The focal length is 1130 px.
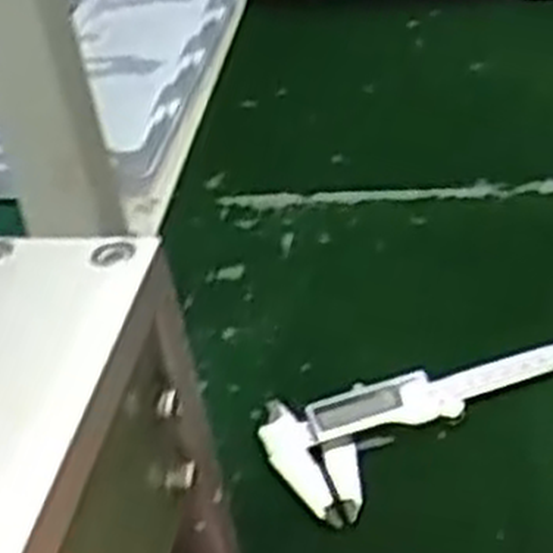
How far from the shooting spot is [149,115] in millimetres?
758

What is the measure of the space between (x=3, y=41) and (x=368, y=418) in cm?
24.6

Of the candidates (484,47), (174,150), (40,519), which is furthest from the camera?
(484,47)

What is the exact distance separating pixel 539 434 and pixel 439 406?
0.160ft

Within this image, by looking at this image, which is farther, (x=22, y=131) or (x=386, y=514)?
(x=22, y=131)

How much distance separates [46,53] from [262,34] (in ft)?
1.242

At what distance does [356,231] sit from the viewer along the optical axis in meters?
0.666

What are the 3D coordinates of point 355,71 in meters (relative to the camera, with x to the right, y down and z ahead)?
(0.059, -0.154, 0.841)

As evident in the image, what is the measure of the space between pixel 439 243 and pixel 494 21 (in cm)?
29.3

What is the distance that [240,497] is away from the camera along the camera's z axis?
51.5 centimetres

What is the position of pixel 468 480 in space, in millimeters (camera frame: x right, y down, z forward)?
(86, 91, 500)

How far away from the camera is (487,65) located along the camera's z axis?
0.822m

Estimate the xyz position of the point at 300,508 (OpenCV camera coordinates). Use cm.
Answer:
(1.1, 10.3, 50.4)

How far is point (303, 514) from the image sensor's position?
1.648 feet

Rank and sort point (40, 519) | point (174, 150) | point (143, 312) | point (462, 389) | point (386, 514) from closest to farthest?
point (40, 519), point (143, 312), point (386, 514), point (462, 389), point (174, 150)

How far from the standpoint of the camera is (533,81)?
822 mm

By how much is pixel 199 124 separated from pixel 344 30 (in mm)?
174

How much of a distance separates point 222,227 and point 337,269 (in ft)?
0.282

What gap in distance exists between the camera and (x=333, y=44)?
0.876 m

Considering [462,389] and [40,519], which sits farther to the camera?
[462,389]

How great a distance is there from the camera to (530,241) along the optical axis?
0.660 m

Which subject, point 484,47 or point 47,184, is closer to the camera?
point 47,184

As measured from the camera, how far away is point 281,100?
819mm
